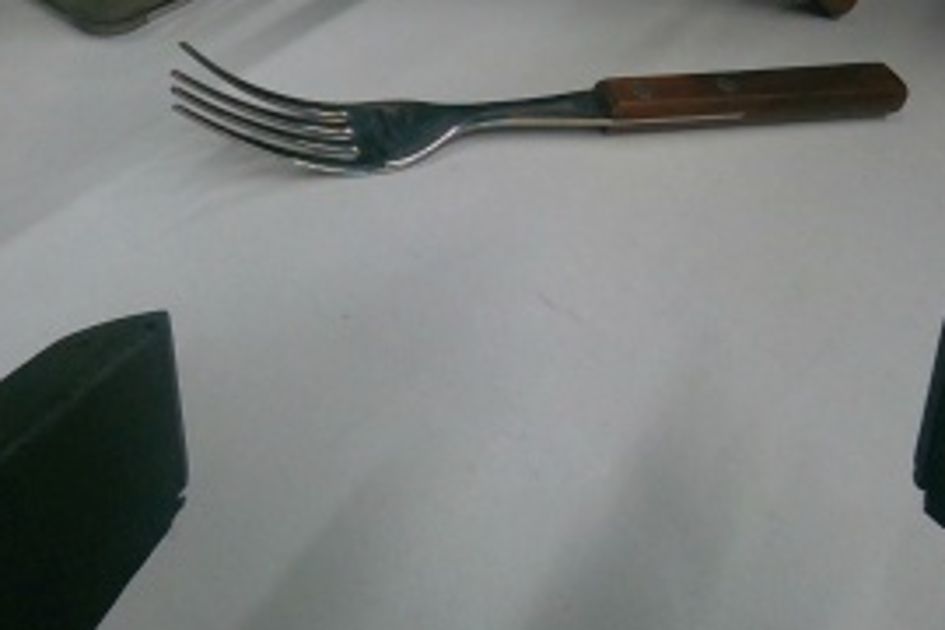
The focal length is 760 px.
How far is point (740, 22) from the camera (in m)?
0.25
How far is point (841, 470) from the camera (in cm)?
14.9
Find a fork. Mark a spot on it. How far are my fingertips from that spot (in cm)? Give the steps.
Where the fingertips would meet: at (544, 337), depth ≈ 11.4 cm
Fork: at (526, 113), depth ≈ 19.4 cm
Forward = object depth - fingertip depth = 19.4 - 11.4 = 8.0 cm
Right of the fingertips ≈ 0.2 cm
Down from the fingertips ≈ -5.2 cm
Total distance = sqrt(forward^2 + right^2 + down^2) = sqrt(8.0^2 + 0.2^2 + (-5.2)^2) = 9.5 cm
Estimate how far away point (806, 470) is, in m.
0.15
